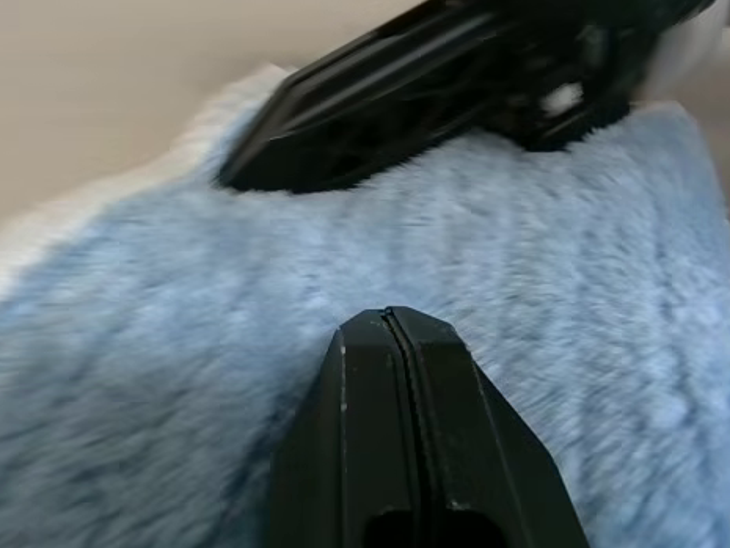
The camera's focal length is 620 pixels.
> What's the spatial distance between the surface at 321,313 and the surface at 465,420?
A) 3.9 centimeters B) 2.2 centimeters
A
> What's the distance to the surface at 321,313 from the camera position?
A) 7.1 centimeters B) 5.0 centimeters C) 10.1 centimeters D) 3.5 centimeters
C
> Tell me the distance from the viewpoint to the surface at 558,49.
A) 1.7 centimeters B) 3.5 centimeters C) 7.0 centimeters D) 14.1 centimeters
D
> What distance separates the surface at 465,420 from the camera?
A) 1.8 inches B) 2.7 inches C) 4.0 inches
B
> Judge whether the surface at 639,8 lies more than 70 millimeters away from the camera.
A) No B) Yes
B
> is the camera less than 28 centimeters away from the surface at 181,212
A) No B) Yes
B
